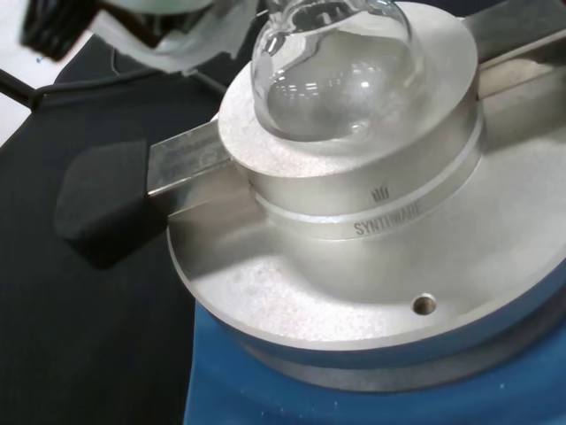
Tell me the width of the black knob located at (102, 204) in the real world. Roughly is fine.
3 cm
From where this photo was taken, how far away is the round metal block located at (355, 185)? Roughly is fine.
14 cm
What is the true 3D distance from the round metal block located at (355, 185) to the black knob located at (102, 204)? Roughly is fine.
8 cm
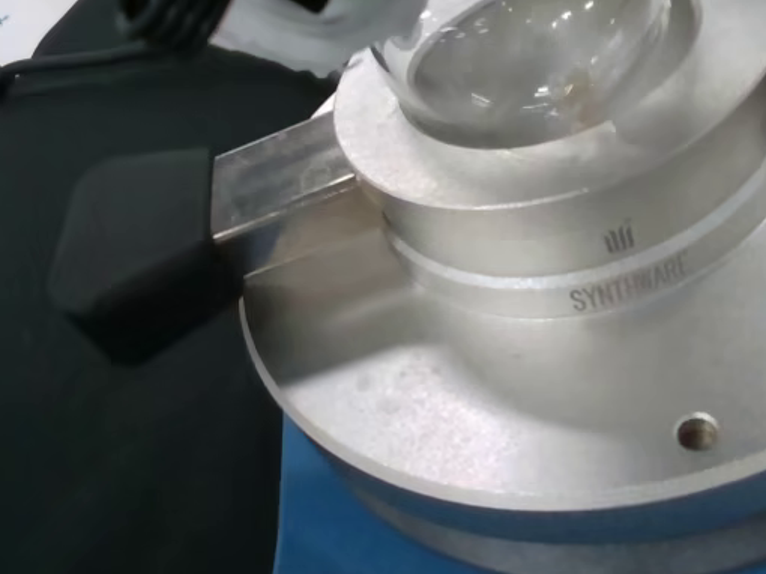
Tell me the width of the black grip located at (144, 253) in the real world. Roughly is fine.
3 cm
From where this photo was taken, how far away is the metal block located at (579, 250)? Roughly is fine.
14 cm
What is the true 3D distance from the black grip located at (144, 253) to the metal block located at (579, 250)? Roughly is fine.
8 cm
